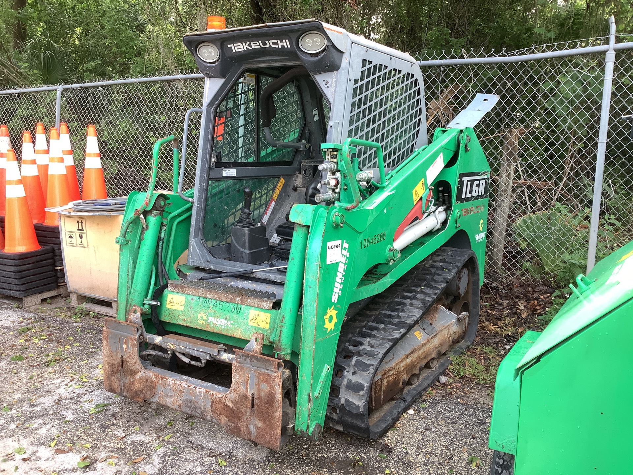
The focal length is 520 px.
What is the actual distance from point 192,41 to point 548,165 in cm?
475

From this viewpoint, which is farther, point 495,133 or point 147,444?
point 495,133

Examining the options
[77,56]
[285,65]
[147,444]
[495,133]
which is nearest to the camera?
[147,444]

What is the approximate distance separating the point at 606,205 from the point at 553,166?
2.77ft

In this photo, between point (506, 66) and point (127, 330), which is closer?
point (127, 330)

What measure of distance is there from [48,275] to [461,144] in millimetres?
4557

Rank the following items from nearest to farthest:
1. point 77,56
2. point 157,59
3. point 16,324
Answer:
point 16,324 < point 157,59 < point 77,56

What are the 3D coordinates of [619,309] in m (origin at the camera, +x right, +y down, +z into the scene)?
(0.87, 0.21, 1.49)

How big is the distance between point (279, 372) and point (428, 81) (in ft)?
13.9

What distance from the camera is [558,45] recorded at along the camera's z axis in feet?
22.6

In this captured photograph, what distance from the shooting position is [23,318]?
5.32 metres

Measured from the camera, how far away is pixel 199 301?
11.0 ft

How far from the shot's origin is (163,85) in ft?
26.0

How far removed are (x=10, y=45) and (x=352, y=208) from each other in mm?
12327

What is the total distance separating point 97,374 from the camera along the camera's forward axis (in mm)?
4113

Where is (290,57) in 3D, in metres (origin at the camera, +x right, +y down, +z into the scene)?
(-0.17, -1.17, 3.37)

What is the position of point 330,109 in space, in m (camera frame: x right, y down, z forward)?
(0.08, -0.79, 3.22)

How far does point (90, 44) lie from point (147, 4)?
432cm

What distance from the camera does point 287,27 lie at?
10.1ft

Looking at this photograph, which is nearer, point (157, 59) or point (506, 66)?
point (506, 66)

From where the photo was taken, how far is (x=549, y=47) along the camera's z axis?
23.0ft

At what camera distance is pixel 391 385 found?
11.1ft

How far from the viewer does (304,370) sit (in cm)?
276
